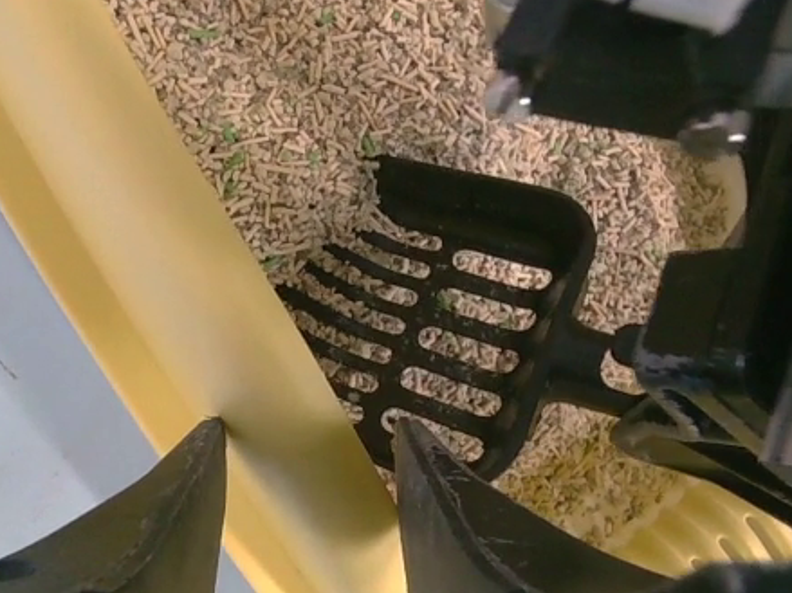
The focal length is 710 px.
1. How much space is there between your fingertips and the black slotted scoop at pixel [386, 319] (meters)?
My estimate: 0.094 m.
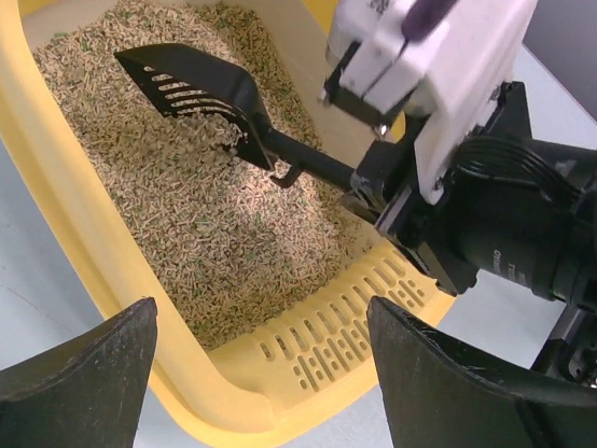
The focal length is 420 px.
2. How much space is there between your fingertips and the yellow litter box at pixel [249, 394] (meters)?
My estimate: 0.125 m.
